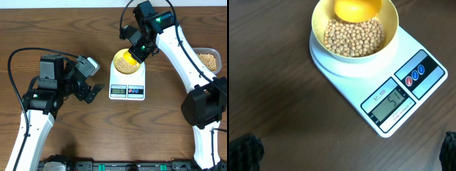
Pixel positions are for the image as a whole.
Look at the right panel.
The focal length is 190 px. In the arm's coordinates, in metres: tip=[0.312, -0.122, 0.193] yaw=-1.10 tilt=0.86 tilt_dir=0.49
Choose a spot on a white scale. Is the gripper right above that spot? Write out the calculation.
White scale: pixel (431, 83)
Going straight down, the gripper lands at: (354, 155)
Error right in the image ≈ 0.120 m
Error up in the image ≈ 0.104 m
Image right, in the arm's axes = (cos(yaw), sin(yaw)) = (cos(-1.10), sin(-1.10)) = (0.454, -0.891)
Image up, in the arm's axes = (-sin(yaw), cos(yaw)) = (0.891, 0.454)
Move = error right × image right + error up × image up = 0.120 × (0.454, -0.891) + 0.104 × (0.891, 0.454) = (0.147, -0.060) m
New position = tip + move = (0.312, -0.122) + (0.147, -0.060) = (0.459, -0.182) m
Length of the move = √(0.147² + (-0.060)²) = 0.159 m
Lined up (within 0.02 m)? 0.159 ≥ 0.02, so no
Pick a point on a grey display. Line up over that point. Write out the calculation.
Grey display: pixel (392, 107)
Going straight down, the gripper lands at: (354, 155)
Error right in the image ≈ 0.057 m
Error up in the image ≈ 0.068 m
Image right, in the arm's axes = (cos(yaw), sin(yaw)) = (cos(-1.10), sin(-1.10)) = (0.454, -0.891)
Image up, in the arm's axes = (-sin(yaw), cos(yaw)) = (0.891, 0.454)
Move = error right × image right + error up × image up = 0.057 × (0.454, -0.891) + 0.068 × (0.891, 0.454) = (0.086, -0.020) m
New position = tip + move = (0.312, -0.122) + (0.086, -0.020) = (0.398, -0.142) m
Length of the move = √(0.086² + (-0.020)²) = 0.088 m
Lined up before the move (within 0.02 m)? 0.088 ≥ 0.02, so no
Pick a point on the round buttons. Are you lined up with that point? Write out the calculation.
Round buttons: pixel (416, 74)
Going straight down, the gripper lands at: (354, 155)
Error right in the image ≈ 0.096 m
Error up in the image ≈ 0.118 m
Image right, in the arm's axes = (cos(yaw), sin(yaw)) = (cos(-1.10), sin(-1.10)) = (0.454, -0.891)
Image up, in the arm's axes = (-sin(yaw), cos(yaw)) = (0.891, 0.454)
Move = error right × image right + error up × image up = 0.096 × (0.454, -0.891) + 0.118 × (0.891, 0.454) = (0.149, -0.032) m
New position = tip + move = (0.312, -0.122) + (0.149, -0.032) = (0.461, -0.154) m
Length of the move = √(0.149² + (-0.032)²) = 0.152 m
Lined up (within 0.02 m)? 0.152 ≥ 0.02, so no
